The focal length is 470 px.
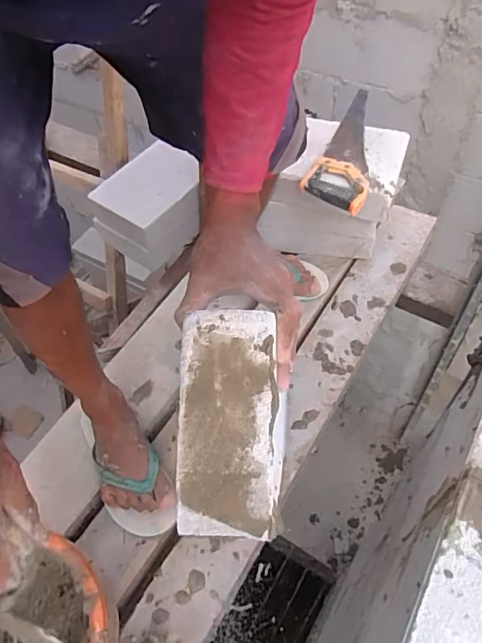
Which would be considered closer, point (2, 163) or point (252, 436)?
point (252, 436)

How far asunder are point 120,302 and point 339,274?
0.820 m

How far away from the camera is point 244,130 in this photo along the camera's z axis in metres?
0.414

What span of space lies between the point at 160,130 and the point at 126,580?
2.325ft

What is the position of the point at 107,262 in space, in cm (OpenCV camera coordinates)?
(-43.3, -19.0, 152.8)

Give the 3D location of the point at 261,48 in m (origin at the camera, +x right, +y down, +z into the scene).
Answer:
(0.017, -0.228, 0.394)

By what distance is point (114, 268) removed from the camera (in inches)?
60.78

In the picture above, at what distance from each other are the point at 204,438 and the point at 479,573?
0.327m

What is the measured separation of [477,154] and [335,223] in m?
0.674

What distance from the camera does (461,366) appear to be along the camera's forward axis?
6.100 feet

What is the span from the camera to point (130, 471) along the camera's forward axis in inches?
30.24

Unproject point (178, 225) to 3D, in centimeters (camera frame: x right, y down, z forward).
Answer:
(-15.7, -24.2, 119.0)

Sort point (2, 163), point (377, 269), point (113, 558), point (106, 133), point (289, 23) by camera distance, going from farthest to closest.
point (106, 133) → point (377, 269) → point (113, 558) → point (2, 163) → point (289, 23)

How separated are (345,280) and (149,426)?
52.7 cm

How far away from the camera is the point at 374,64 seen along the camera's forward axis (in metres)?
1.373

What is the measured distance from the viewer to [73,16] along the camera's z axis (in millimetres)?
480

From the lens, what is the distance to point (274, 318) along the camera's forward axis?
38.0cm

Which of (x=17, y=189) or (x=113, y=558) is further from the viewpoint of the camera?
(x=113, y=558)

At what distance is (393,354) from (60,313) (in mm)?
1896

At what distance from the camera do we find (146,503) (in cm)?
75.8

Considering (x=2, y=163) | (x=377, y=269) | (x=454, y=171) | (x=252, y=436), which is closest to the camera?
(x=252, y=436)

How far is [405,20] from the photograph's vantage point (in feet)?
4.033

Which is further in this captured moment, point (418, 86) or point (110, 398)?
point (418, 86)
